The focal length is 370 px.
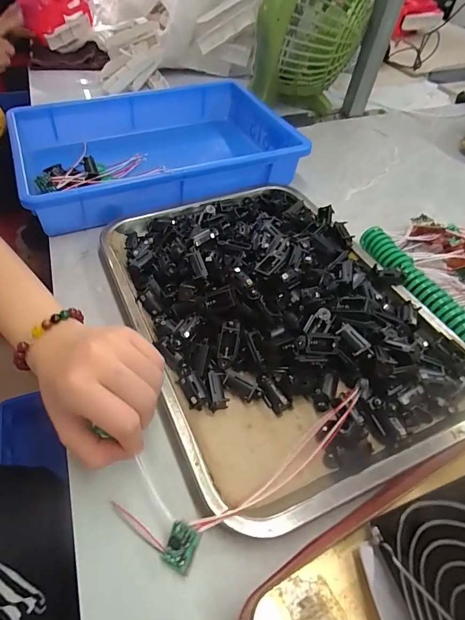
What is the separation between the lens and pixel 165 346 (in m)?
0.312

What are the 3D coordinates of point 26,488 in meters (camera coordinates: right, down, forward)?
(-0.252, 0.216, 0.432)

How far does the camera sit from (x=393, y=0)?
57.8 centimetres

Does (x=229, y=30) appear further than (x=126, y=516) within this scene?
Yes

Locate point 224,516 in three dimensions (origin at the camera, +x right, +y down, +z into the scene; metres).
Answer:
(-0.007, 0.132, 0.242)

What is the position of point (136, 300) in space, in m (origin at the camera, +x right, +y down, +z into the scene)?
(-0.094, -0.010, 0.348)

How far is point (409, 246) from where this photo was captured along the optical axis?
0.450 metres

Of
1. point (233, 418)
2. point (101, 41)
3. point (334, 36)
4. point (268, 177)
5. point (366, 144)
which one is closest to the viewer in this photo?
point (233, 418)

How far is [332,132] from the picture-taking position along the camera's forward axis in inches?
26.11

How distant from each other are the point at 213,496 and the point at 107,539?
0.252ft

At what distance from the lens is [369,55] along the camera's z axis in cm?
62.8

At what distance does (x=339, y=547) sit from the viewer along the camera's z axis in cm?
20.4

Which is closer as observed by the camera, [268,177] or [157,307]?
[157,307]

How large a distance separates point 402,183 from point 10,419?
0.887 m

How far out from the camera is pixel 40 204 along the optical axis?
374 millimetres

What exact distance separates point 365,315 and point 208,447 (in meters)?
0.170

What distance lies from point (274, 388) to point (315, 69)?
0.535 metres

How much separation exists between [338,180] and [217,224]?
0.825ft

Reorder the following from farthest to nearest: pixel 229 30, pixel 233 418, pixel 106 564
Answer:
pixel 229 30, pixel 233 418, pixel 106 564

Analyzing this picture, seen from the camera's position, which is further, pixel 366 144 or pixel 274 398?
pixel 366 144

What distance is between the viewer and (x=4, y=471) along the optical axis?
44.0 centimetres

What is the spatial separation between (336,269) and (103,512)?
0.288 meters

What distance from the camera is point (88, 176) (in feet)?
1.513
